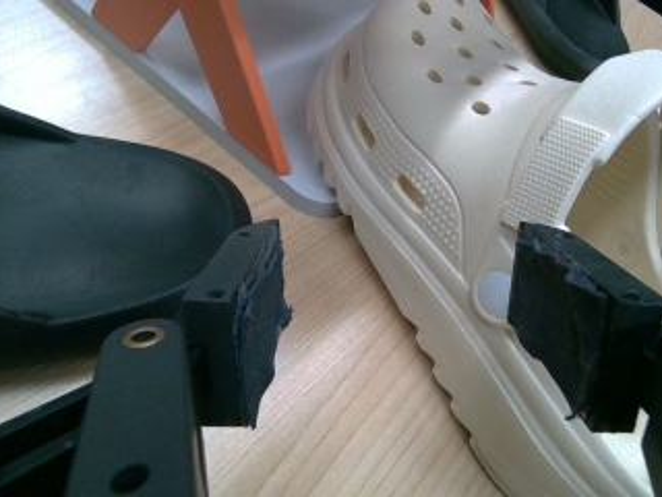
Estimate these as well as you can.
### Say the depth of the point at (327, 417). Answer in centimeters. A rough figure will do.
17 centimeters

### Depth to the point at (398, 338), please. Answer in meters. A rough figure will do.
0.20 meters

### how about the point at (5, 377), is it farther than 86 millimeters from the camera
yes

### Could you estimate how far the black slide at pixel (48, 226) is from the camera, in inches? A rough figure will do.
6 inches

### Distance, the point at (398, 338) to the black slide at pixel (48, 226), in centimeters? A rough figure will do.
14 centimeters

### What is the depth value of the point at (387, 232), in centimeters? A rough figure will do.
19 centimeters

